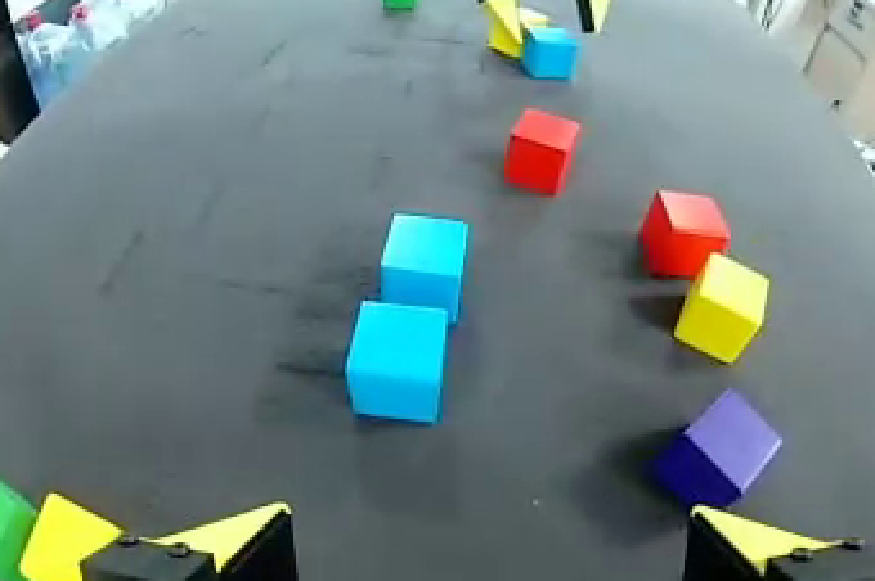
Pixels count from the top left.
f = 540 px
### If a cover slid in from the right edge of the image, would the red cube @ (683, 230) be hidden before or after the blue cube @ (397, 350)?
before

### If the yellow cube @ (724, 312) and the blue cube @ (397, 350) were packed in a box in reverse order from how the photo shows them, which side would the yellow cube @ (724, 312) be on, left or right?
left

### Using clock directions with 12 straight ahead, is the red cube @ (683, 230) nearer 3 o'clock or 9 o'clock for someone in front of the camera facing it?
9 o'clock

